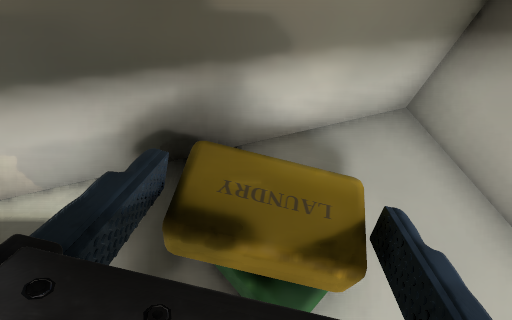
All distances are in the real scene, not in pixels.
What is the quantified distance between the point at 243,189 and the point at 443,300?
82mm

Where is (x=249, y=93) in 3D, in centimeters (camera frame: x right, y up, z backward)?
(-0.4, 4.0, -19.1)

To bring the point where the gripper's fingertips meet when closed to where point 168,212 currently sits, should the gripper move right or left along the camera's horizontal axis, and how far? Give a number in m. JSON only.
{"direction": "left", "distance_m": 0.044}

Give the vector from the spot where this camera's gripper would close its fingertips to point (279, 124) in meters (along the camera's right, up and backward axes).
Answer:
(0.009, 0.044, -0.079)

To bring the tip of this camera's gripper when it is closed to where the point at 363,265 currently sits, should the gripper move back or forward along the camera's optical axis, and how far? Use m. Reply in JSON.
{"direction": "back", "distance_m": 0.022}

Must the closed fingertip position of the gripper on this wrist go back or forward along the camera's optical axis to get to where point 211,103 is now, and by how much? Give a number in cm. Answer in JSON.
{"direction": "forward", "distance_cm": 3.4}

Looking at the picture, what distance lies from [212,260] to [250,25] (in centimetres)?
11.2

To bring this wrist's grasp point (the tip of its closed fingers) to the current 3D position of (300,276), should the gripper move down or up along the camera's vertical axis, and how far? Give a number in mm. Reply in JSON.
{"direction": "down", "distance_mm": 33}

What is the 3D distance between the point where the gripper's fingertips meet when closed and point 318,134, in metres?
0.114

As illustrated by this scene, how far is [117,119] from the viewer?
16.7cm

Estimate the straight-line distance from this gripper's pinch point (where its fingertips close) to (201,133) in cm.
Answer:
7.6

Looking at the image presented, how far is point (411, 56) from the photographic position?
22.8cm

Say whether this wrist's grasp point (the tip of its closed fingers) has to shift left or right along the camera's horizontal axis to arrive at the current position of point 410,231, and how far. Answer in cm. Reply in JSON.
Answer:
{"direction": "right", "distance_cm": 5.6}

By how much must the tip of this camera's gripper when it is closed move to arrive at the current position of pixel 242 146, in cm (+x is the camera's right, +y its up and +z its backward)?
(-1.8, 2.7, -8.0)

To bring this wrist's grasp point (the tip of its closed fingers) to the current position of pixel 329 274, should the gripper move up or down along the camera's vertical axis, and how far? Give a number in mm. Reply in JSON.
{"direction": "down", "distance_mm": 29}

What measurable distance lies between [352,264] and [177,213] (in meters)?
0.074

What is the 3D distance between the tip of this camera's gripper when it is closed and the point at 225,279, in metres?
0.059

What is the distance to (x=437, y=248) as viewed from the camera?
0.208 m

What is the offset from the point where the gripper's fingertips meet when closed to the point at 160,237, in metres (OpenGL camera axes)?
(-0.063, -0.027, -0.030)

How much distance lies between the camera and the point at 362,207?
0.479 ft
